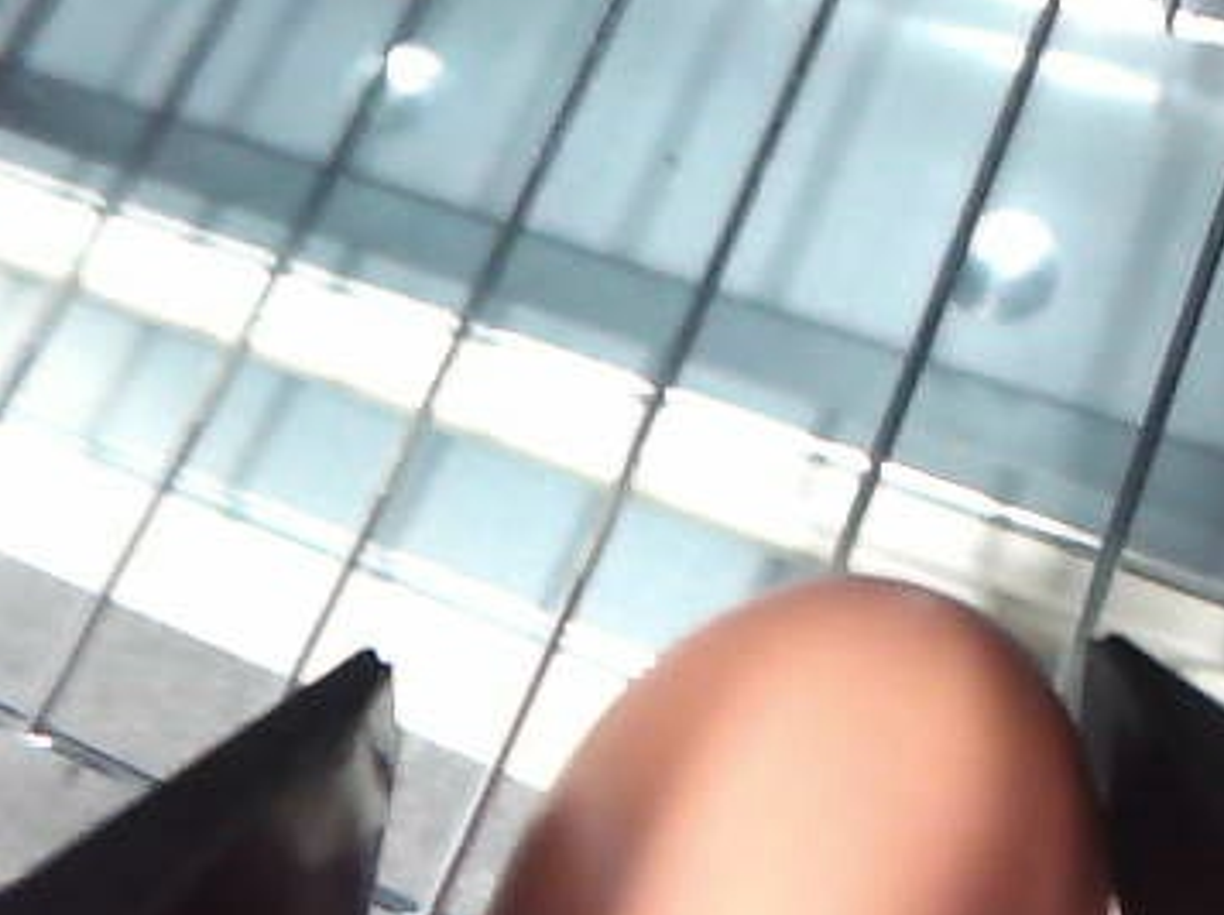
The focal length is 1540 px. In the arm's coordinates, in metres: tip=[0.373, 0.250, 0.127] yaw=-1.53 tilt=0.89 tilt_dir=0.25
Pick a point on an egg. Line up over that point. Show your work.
Egg: at (783, 875)
Spot straight below the gripper: (749, 691)
Offset right in the image ≈ 0.007 m
Offset up in the image ≈ -0.017 m
Image right, in the arm's axes = (cos(yaw), sin(yaw)) = (cos(-1.53), sin(-1.53)) = (0.041, -0.999)
Image up, in the arm's axes = (-sin(yaw), cos(yaw)) = (0.999, 0.041)
Move = offset right * image right + offset up * image up = 0.007 * (0.041, -0.999) + (-0.017) * (0.999, 0.041) = (-0.017, -0.008) m
Target = tip + move = (0.373, 0.250) + (-0.017, -0.008) = (0.356, 0.242) m
Distance to move = sqrt((-0.017)^2 + (-0.008)^2) = 0.019 m
Lined up before moving (within 0.02 m)? 0.019 < 0.02, so yes
